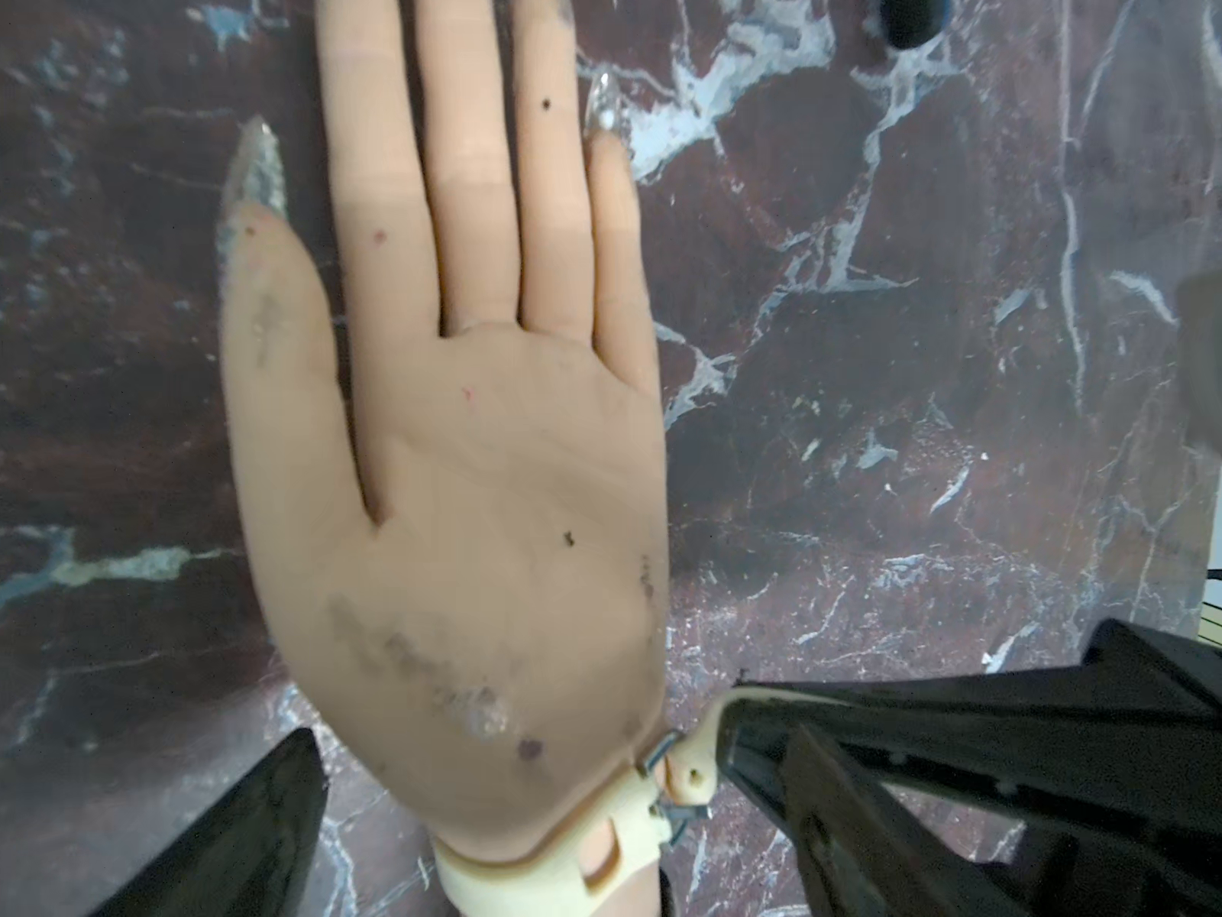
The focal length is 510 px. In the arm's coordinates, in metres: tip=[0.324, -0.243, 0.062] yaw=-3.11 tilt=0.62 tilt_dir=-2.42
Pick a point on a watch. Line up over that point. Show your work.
Watch: at (535, 866)
Spot straight below the gripper: (551, 747)
Gap right in the picture: about -0.005 m
Gap up in the picture: about -0.018 m
Picture right, in the arm's axes = (cos(yaw), sin(yaw)) = (cos(-3.11), sin(-3.11)) = (-1.000, -0.032)
Picture up, in the arm's axes = (-sin(yaw), cos(yaw)) = (0.032, -1.000)
Move = gap right * picture right + gap up * picture up = -0.005 * (-1.000, -0.032) + (-0.018) * (0.032, -1.000) = (0.004, 0.018) m
Goal = tip + move = (0.324, -0.243) + (0.004, 0.018) = (0.328, -0.225) m
Distance to move = sqrt(0.004^2 + 0.018^2) = 0.018 m
Lined up to begin with (within 0.02 m)? 0.018 < 0.02, so yes
